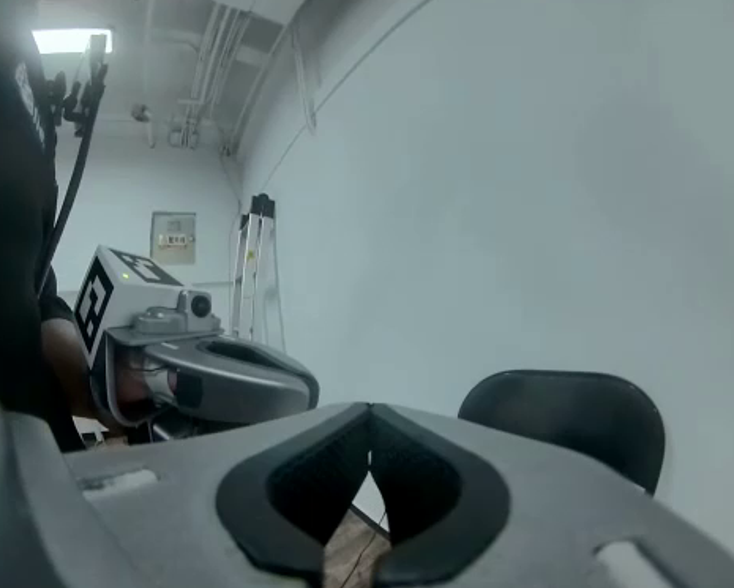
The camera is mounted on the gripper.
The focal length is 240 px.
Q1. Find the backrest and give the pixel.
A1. (565, 422)

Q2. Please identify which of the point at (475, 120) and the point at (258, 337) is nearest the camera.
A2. the point at (475, 120)

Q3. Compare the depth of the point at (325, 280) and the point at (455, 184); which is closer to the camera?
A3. the point at (455, 184)

